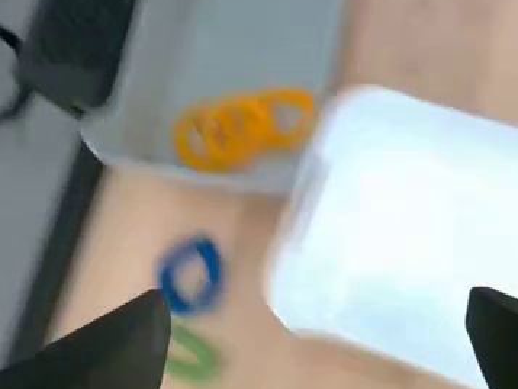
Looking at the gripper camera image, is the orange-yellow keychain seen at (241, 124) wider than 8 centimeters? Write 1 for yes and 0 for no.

0

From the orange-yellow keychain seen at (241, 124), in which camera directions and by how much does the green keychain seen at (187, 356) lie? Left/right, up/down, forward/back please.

left by 3.5 centimeters / down by 16.0 centimeters / back by 1.9 centimeters

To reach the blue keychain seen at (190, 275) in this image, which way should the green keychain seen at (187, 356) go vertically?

up

